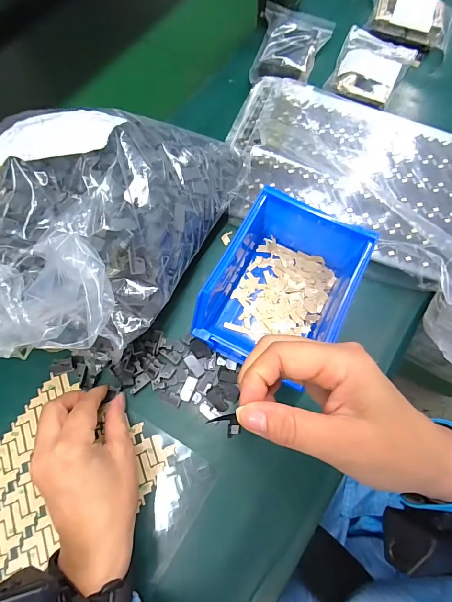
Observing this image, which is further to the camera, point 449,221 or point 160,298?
point 449,221

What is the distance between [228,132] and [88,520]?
15.72 inches

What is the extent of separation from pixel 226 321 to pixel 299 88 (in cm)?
29.9

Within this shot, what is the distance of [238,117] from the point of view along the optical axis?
0.408 metres

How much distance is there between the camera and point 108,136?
241 mm

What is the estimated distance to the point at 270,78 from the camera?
410 mm

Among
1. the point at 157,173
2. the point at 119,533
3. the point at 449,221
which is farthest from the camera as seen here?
the point at 449,221

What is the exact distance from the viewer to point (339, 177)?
36.3cm

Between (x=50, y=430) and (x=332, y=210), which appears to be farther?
(x=332, y=210)

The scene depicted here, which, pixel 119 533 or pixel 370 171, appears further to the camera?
pixel 370 171

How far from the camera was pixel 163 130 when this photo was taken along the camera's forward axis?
0.290 m

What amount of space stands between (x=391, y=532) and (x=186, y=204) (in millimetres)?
268

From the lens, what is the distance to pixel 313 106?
395 mm

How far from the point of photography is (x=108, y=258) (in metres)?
0.249

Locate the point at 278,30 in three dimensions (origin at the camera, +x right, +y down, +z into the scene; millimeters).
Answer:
(65, -331, 415)

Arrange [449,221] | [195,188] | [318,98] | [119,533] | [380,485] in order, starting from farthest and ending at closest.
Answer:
[318,98] → [449,221] → [195,188] → [119,533] → [380,485]

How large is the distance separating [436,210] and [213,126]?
26.7 cm

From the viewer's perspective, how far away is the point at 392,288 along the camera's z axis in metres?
0.339

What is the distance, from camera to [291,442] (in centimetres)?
16.3

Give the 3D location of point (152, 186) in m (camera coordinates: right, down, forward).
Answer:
(-0.055, -0.086, 0.253)

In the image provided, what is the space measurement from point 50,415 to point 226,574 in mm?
183

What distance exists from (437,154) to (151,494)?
1.468 ft

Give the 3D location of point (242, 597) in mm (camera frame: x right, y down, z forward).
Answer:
(13, 226, 258)
